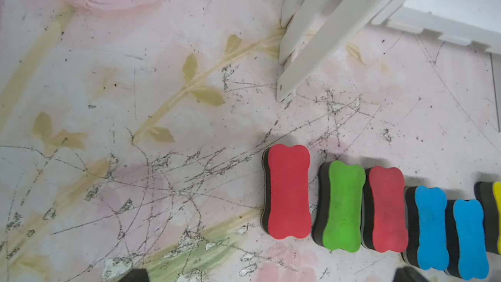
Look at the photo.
Work out how far the red eraser at (285,191) is from the camera's viewpoint. Measure in cm.
=> approximately 21.1cm
Set the gripper width for the red eraser at (285,191): how wide is it? Measure in cm.
=> approximately 3.6cm
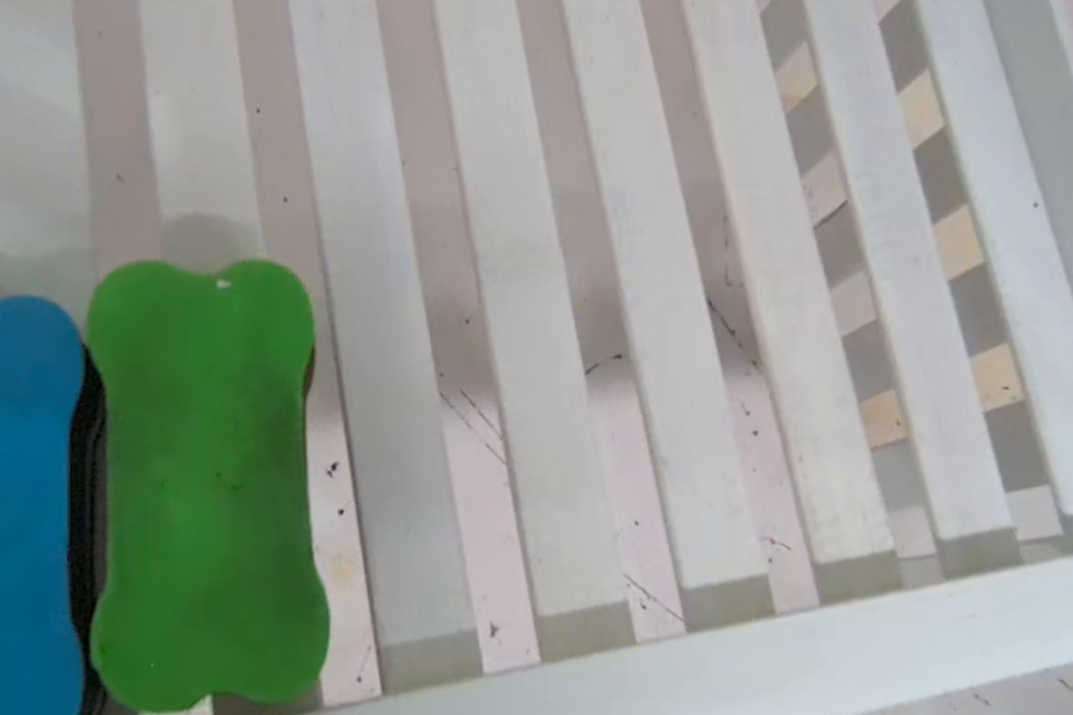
Work out how far the green eraser at (205,483) is from the camera's viewpoint. Measure in cm.
=> approximately 15.7cm
Set the gripper width for the green eraser at (205,483): how wide is it? Measure in cm.
=> approximately 3.3cm
